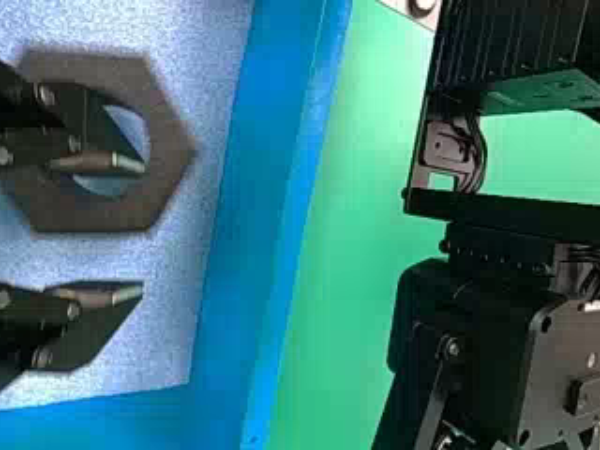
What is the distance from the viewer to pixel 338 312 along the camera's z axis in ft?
1.385

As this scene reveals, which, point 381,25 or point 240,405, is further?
point 381,25

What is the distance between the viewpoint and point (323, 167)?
374mm

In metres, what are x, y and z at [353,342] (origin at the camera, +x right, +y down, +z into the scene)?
(0.059, 0.129, 0.443)

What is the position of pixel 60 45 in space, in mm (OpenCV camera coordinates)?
(-141, -106, 242)

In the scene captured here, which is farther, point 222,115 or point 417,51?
point 417,51

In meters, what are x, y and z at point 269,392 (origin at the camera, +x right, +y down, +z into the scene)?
(-0.020, 0.111, 0.266)

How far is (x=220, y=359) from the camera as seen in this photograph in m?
0.296

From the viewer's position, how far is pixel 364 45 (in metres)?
0.368

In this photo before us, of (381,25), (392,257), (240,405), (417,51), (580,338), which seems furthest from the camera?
(392,257)

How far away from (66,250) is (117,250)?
3.1cm

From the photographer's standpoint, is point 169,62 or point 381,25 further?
point 381,25

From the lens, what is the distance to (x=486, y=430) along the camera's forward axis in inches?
4.78

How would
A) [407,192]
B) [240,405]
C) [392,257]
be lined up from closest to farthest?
[407,192]
[240,405]
[392,257]

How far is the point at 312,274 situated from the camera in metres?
0.393

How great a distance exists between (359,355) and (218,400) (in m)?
0.204

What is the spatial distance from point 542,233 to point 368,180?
0.285m

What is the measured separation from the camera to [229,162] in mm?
305

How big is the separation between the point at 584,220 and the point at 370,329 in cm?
35.9

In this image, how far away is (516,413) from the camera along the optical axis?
11.3cm

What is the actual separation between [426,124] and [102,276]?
237mm

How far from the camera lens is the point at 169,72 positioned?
0.909ft

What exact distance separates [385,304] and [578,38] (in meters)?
0.365
